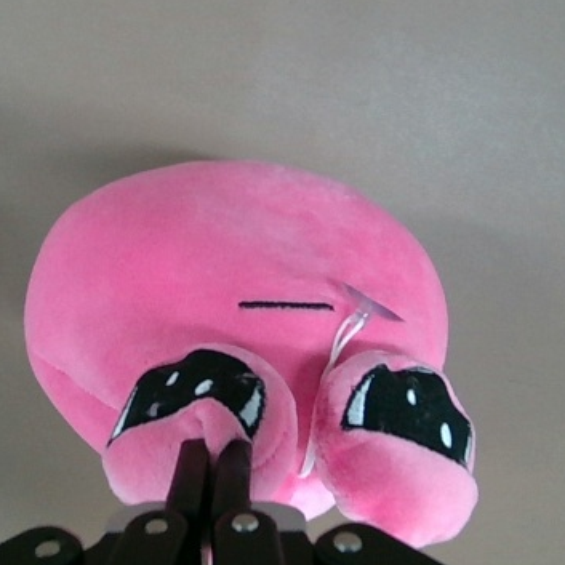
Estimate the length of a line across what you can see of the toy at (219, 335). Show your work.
Actual span ≈ 15.4 cm
Opposite edges: (27, 306), (439, 370)
Span in pixels = sqrt((439 - 27)^2 + (370 - 306)^2) = 417 px
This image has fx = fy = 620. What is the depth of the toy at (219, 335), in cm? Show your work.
Depth = focal length * actual span / span in pixels = 620 * 15.4 / 417 = 22.9 cm
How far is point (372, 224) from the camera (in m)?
0.256
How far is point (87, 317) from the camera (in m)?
0.224
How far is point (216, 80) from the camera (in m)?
0.419
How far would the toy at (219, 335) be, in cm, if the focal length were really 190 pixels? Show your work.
Depth = focal length * actual span / span in pixels = 190 * 15.4 / 417 = 7.0 cm
